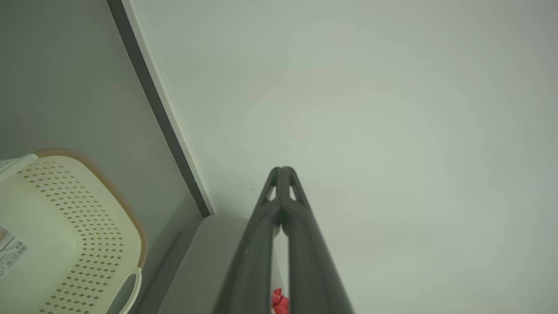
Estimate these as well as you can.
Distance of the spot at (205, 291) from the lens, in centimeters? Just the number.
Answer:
56.9
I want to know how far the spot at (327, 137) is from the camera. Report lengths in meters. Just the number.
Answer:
0.667
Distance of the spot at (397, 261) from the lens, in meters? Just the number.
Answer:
0.896
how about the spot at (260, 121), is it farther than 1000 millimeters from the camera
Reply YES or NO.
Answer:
NO
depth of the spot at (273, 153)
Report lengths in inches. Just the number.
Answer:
28.2
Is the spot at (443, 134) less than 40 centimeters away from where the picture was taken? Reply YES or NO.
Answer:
NO
